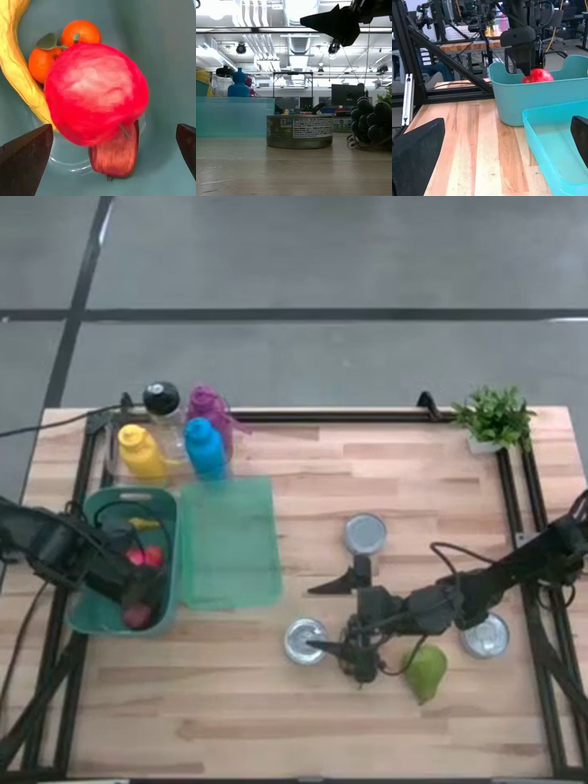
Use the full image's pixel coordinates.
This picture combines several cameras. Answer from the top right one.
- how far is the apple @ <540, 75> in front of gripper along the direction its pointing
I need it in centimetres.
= 30.1
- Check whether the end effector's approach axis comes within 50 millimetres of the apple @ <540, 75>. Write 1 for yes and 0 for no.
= 0
